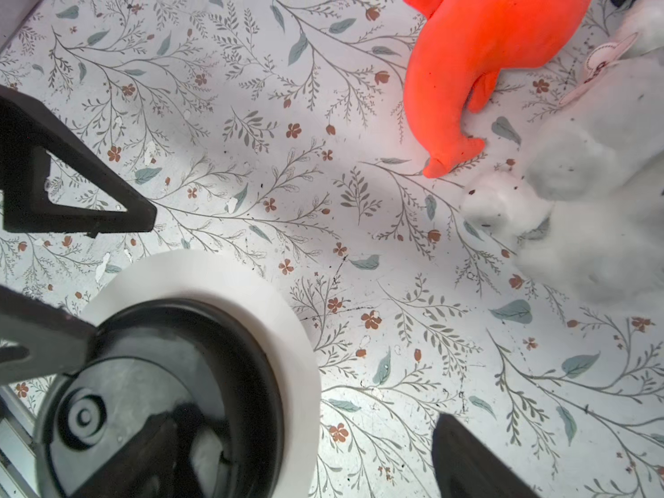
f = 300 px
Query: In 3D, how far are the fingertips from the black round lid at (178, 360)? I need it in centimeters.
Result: 4.7
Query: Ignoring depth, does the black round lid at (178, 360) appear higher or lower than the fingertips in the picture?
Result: higher
